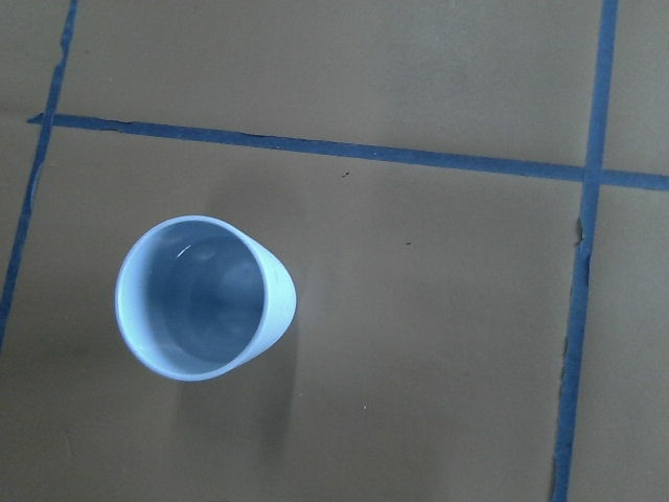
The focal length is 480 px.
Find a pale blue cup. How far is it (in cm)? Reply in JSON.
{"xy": [205, 298], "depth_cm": 31.9}
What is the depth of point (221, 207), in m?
0.347
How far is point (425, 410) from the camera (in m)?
0.306
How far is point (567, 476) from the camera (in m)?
0.289
